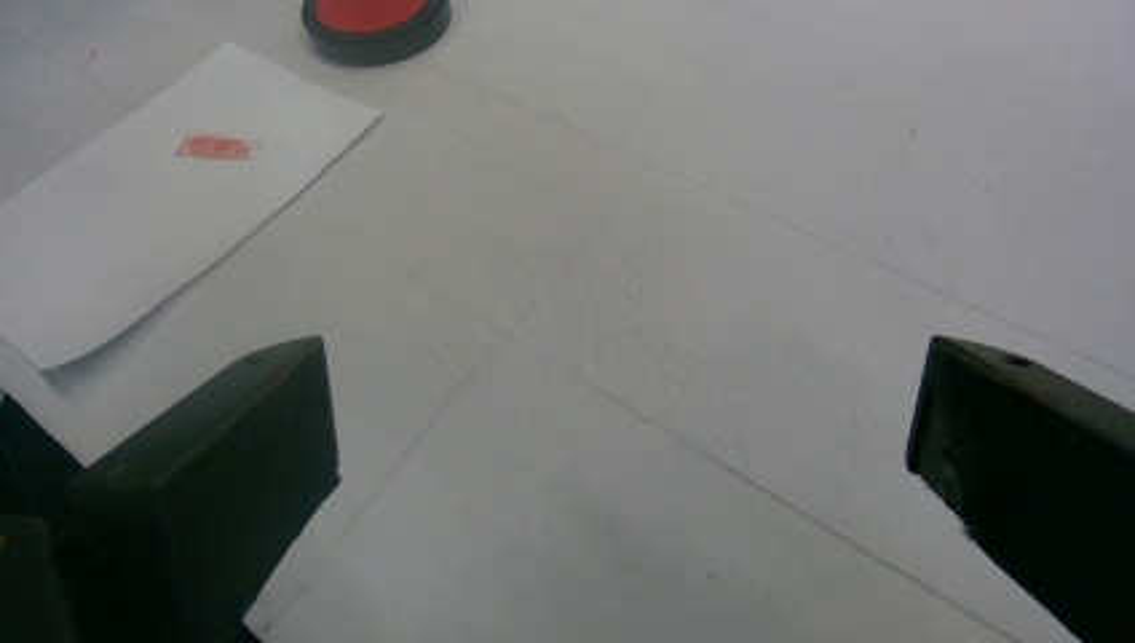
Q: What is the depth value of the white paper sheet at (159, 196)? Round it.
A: 23 cm
